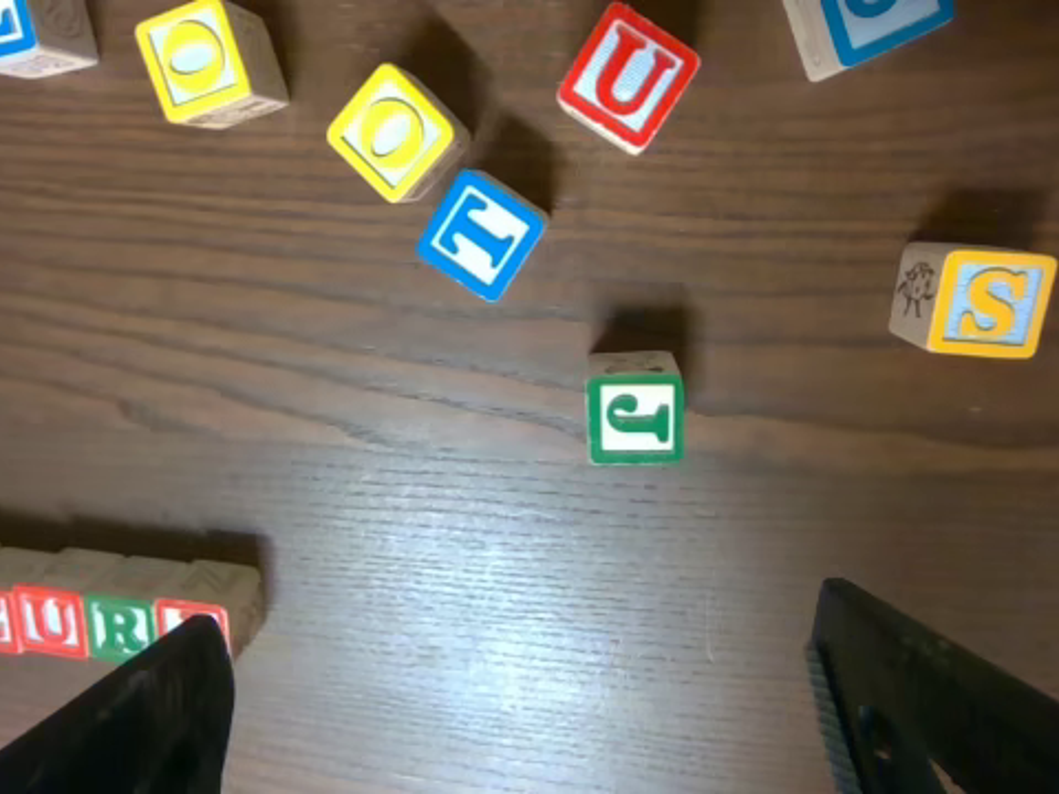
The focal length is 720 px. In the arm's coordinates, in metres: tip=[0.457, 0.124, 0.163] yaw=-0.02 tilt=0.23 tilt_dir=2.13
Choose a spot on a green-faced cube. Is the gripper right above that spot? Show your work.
Green-faced cube: at (632, 378)
Spot straight below the gripper: (559, 383)
Gap right in the picture: about 0.024 m
Gap up in the picture: about 0.009 m
Picture right, in the arm's axes = (cos(yaw), sin(yaw)) = (cos(-0.02), sin(-0.02)) = (1.000, -0.020)
Picture up, in the arm's axes = (-sin(yaw), cos(yaw)) = (0.020, 1.000)
Move = gap right * picture right + gap up * picture up = 0.024 * (1.000, -0.020) + 0.009 * (0.020, 1.000) = (0.024, 0.009) m
Goal = tip + move = (0.457, 0.124) + (0.024, 0.009) = (0.481, 0.133) m
Length of the move = sqrt(0.024^2 + 0.009^2) = 0.026 m
Lined up (within 0.02 m)? 0.026 >= 0.02, so no
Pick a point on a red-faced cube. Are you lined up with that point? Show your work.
Red-faced cube: at (632, 69)
Spot straight below the gripper: (559, 383)
Gap right in the picture: about 0.020 m
Gap up in the picture: about 0.098 m
Picture right, in the arm's axes = (cos(yaw), sin(yaw)) = (cos(-0.02), sin(-0.02)) = (1.000, -0.020)
Picture up, in the arm's axes = (-sin(yaw), cos(yaw)) = (0.020, 1.000)
Move = gap right * picture right + gap up * picture up = 0.020 * (1.000, -0.020) + 0.098 * (0.020, 1.000) = (0.022, 0.098) m
Goal = tip + move = (0.457, 0.124) + (0.022, 0.098) = (0.479, 0.222) m
Length of the move = sqrt(0.022^2 + 0.098^2) = 0.100 m
Lined up (within 0.02 m)? 0.100 >= 0.02, so no
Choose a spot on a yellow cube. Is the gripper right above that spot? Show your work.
Yellow cube: at (206, 43)
Spot straight below the gripper: (559, 383)
Gap right in the picture: about -0.106 m
Gap up in the picture: about 0.109 m
Picture right, in the arm's axes = (cos(yaw), sin(yaw)) = (cos(-0.02), sin(-0.02)) = (1.000, -0.020)
Picture up, in the arm's axes = (-sin(yaw), cos(yaw)) = (0.020, 1.000)
Move = gap right * picture right + gap up * picture up = -0.106 * (1.000, -0.020) + 0.109 * (0.020, 1.000) = (-0.104, 0.111) m
Goal = tip + move = (0.457, 0.124) + (-0.104, 0.111) = (0.353, 0.235) m
Length of the move = sqrt((-0.104)^2 + 0.111^2) = 0.152 m
Lined up (within 0.02 m)? 0.152 >= 0.02, so no
